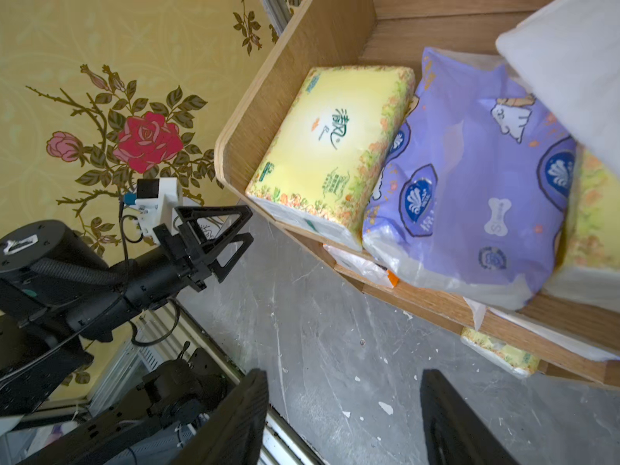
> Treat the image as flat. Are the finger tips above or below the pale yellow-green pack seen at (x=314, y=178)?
The finger tips appear below the pale yellow-green pack seen at (x=314, y=178) in the image.
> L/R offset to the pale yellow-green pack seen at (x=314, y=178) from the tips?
Roughly 1.8 cm to the left for the pale yellow-green pack seen at (x=314, y=178).
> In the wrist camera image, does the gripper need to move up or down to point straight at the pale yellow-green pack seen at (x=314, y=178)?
Shift up.
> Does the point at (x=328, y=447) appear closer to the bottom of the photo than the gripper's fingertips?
Yes.
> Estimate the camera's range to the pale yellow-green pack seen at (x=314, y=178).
Depth: 17.5 cm.
